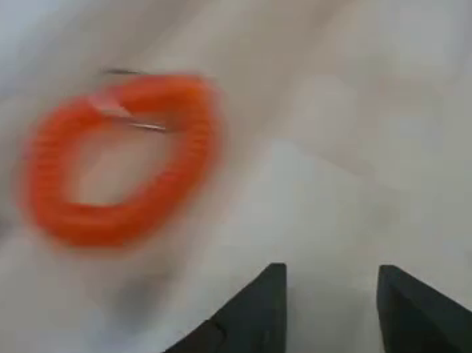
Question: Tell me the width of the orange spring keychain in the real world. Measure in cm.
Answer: ~5.4 cm

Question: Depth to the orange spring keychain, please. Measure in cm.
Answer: ~12.7 cm

